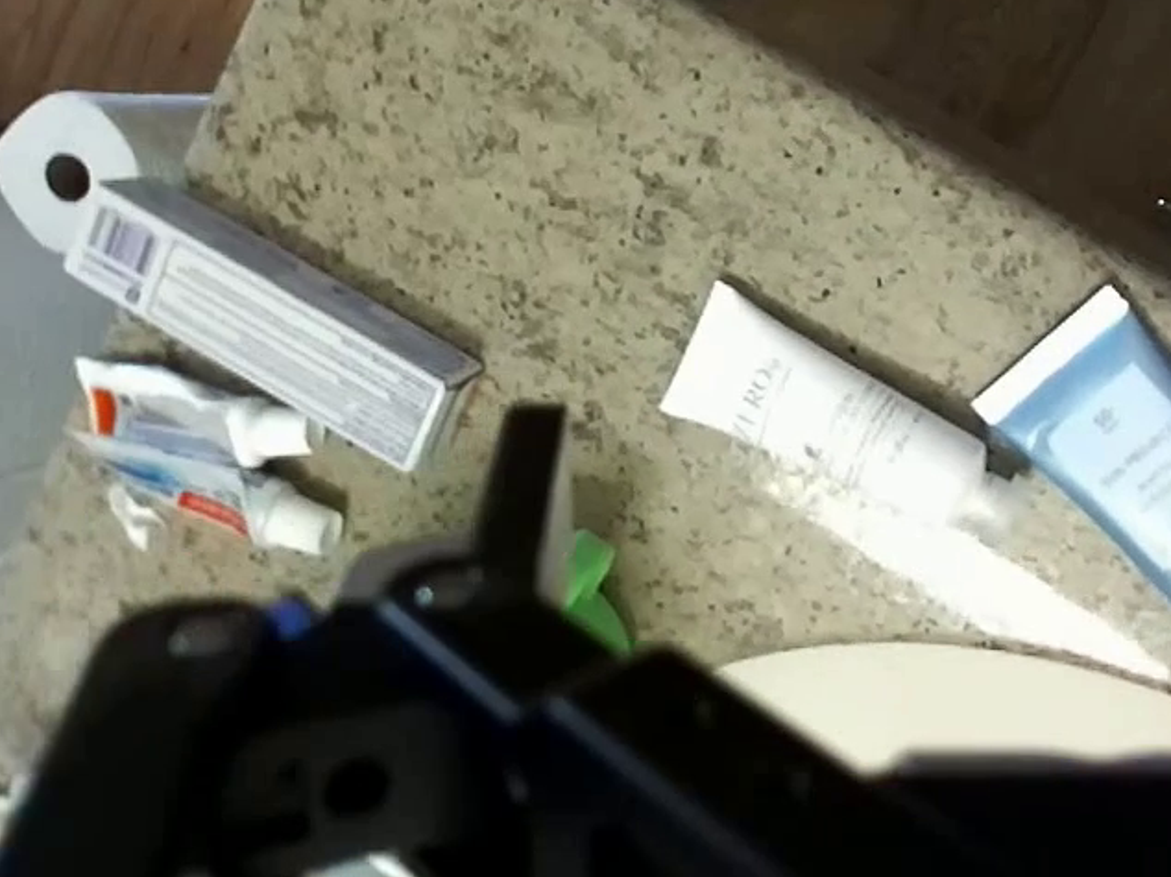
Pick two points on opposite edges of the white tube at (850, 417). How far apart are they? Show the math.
Actual size: about 10.4 cm
Edges: (688, 344), (1002, 486)
Apparent size = sqrt((1002 - 688)^2 + (486 - 344)^2) = 345 px
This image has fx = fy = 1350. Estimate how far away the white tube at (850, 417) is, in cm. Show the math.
Depth = focal length * actual size / apparent size = 1350 * 10.4 / 345 = 40.7 cm
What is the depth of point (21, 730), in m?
0.535
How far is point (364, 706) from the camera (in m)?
0.111
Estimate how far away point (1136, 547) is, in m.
0.389
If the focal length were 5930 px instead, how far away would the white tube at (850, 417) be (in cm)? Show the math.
Depth = focal length * actual size / apparent size = 5930 * 10.4 / 345 = 178.8 cm
